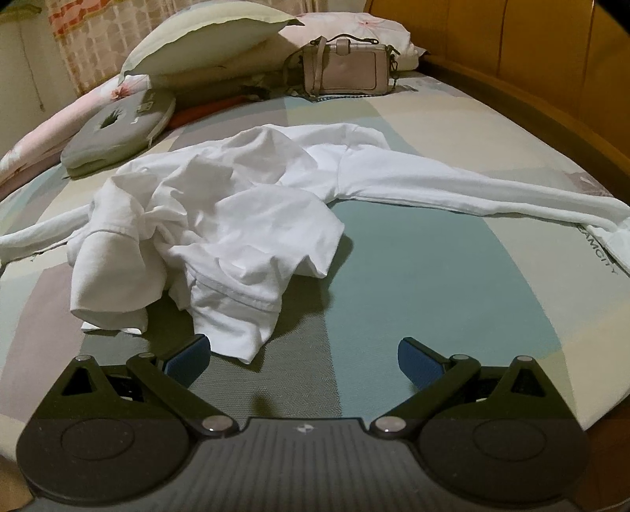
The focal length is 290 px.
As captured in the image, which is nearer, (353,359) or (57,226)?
(353,359)

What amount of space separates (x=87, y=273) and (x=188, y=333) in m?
0.100

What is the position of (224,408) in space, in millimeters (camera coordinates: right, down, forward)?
(-54, 92, 177)

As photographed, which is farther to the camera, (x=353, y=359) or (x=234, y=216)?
(x=234, y=216)

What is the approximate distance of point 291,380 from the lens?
18.7 cm

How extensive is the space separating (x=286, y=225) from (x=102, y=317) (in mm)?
163

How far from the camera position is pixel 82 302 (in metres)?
0.132

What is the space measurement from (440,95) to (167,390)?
2.474 ft

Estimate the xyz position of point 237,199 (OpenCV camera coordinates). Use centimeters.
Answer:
(-6.0, -6.4, 25.3)

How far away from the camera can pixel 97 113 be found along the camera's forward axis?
1.971ft

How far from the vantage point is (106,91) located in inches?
24.29

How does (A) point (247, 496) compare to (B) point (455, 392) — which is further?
(B) point (455, 392)

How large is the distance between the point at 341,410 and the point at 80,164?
28.92 inches

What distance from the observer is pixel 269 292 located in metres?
0.198

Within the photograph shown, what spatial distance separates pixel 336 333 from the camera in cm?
20.6

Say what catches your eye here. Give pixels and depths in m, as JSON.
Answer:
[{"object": "white long-sleeved garment", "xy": [236, 205], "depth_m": 0.253}, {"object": "pale handbag", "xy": [347, 70], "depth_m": 0.557}, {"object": "grey cushion", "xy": [117, 130], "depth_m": 0.517}, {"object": "patchwork bed sheet", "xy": [412, 275], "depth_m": 0.227}]

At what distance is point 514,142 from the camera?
37.7cm

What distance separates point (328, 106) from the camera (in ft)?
1.769
